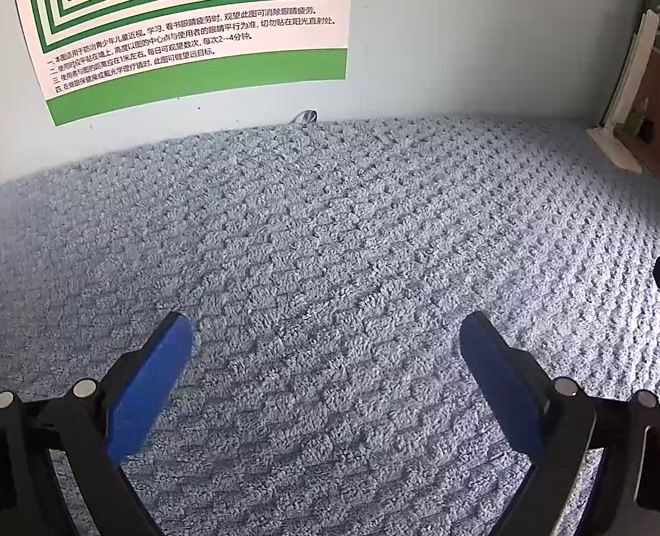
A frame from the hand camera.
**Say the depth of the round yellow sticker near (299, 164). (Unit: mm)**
No round yellow sticker in view

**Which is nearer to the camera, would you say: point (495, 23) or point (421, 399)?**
Point (421, 399)

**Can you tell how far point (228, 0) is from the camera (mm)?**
313 millimetres

